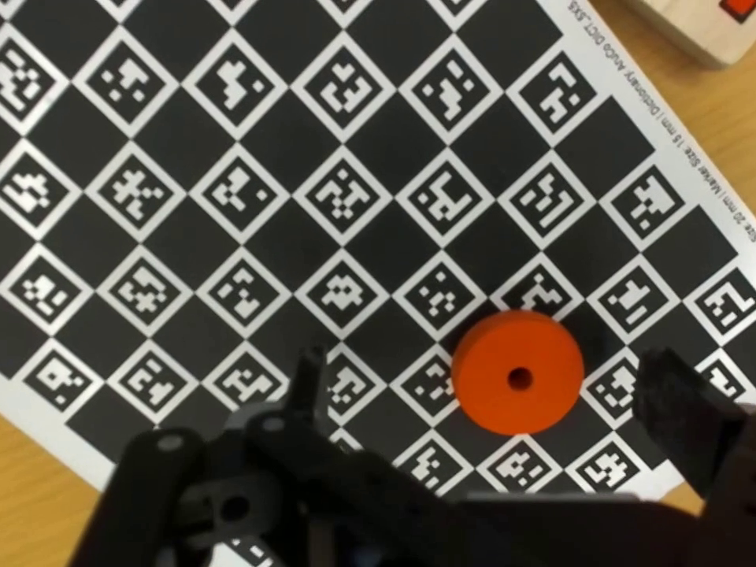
the orange disc how wide
I need it in m. Digits only.
0.04

